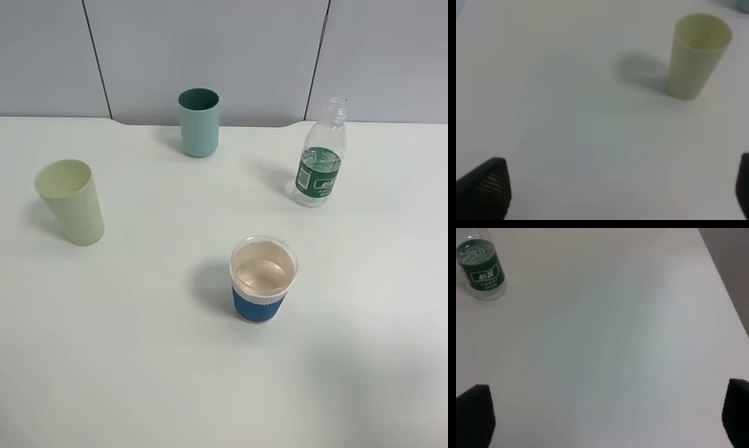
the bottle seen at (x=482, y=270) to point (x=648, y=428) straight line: 32.5 centimetres
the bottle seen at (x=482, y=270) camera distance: 41.4 centimetres
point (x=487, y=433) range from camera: 11.2 centimetres
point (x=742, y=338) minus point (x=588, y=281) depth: -7.1 centimetres
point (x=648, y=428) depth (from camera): 33.6 centimetres
